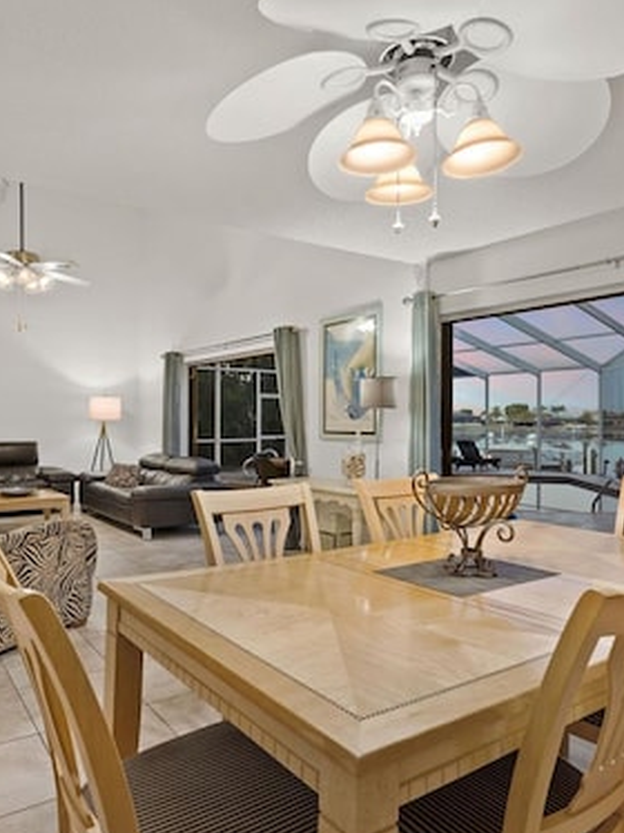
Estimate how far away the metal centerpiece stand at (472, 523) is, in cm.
172.4
